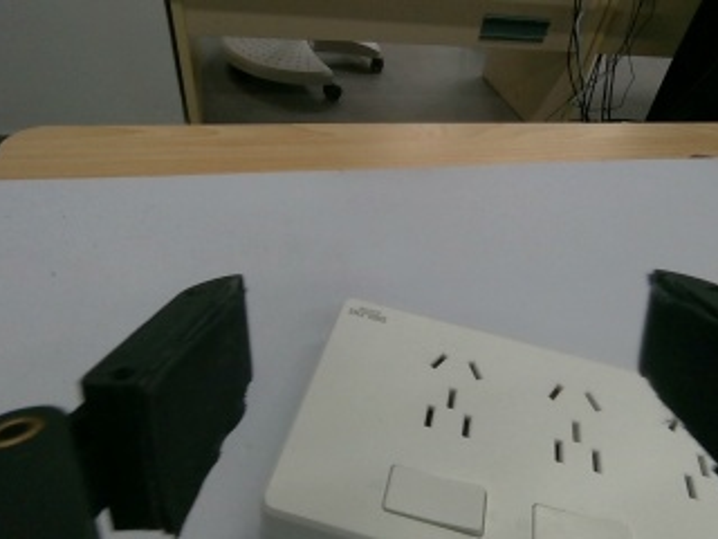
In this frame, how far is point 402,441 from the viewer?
155 millimetres

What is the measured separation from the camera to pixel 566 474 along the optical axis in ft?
0.49

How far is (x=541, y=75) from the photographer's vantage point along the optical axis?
1.62 metres

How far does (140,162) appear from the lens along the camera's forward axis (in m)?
0.33

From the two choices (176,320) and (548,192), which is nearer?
(176,320)

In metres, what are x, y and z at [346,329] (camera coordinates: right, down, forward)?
(-0.004, 0.023, 0.186)

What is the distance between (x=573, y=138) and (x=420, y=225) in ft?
0.76

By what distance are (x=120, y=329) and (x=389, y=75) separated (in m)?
1.90

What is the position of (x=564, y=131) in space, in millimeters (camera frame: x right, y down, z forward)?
(186, -125, 427)

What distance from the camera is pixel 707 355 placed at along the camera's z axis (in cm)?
7.5

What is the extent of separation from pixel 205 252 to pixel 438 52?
7.194ft

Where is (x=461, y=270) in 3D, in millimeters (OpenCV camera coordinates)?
(54, 1, 252)

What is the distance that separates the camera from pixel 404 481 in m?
0.14

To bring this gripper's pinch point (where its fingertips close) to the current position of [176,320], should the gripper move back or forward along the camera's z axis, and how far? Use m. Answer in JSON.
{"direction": "back", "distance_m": 0.033}

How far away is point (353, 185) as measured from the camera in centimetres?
29.7

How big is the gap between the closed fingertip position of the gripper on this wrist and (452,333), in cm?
8.0

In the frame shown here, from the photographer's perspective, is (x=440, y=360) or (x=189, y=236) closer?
(x=440, y=360)

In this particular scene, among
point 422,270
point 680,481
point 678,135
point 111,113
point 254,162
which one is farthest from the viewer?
point 111,113

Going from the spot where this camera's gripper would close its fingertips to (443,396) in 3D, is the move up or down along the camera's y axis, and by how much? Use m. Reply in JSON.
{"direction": "down", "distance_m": 0.037}

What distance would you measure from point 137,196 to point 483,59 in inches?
87.08

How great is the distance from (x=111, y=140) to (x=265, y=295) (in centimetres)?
19.7

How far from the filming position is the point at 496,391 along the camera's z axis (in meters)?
0.17

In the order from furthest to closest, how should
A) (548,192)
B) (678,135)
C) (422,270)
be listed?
(678,135)
(548,192)
(422,270)

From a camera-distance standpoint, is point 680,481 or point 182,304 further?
point 680,481

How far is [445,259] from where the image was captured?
258mm

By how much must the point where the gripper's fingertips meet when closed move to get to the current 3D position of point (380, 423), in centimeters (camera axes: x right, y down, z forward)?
(-1.1, 4.3, 4.7)

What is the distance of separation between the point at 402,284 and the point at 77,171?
0.718 feet
